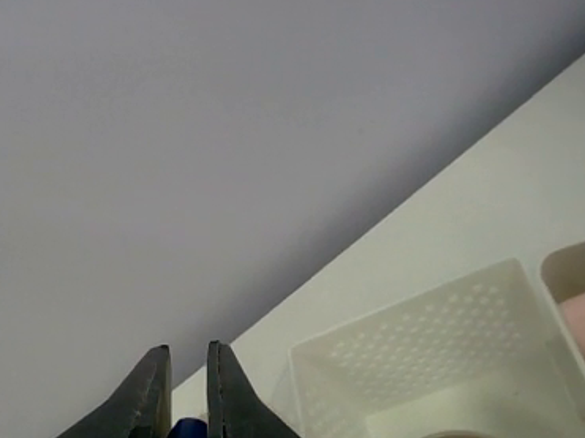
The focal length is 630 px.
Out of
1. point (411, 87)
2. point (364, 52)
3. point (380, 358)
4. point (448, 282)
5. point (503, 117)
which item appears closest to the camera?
point (448, 282)

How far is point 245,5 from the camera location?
0.372 m

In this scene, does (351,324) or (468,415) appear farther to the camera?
(468,415)

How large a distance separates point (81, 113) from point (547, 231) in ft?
0.955

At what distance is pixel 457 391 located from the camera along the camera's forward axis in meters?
0.361

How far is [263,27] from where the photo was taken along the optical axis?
38.5 centimetres

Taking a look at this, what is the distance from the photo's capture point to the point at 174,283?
0.455m

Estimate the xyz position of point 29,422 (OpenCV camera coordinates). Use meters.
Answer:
(-0.210, 0.162, 0.465)

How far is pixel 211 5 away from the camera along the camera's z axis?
1.190ft

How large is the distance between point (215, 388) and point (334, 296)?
0.349m

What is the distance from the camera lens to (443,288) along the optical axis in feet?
0.986

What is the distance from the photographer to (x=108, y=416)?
0.306 ft

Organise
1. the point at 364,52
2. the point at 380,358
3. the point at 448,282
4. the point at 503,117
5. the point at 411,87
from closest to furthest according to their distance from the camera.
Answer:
the point at 448,282 < the point at 380,358 < the point at 364,52 < the point at 411,87 < the point at 503,117

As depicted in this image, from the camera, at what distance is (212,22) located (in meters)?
0.368

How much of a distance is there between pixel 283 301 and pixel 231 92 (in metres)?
0.164

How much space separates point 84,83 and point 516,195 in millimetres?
283

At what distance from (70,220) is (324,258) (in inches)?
8.17

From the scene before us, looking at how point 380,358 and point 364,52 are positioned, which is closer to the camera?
point 380,358

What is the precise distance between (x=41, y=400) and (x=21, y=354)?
0.053 metres

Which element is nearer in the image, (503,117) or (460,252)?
(460,252)

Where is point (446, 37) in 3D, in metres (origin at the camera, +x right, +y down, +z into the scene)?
(0.102, -0.121, 0.447)

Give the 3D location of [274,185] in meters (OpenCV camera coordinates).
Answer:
(-0.014, -0.023, 0.449)

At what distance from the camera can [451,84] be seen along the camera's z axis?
1.545ft
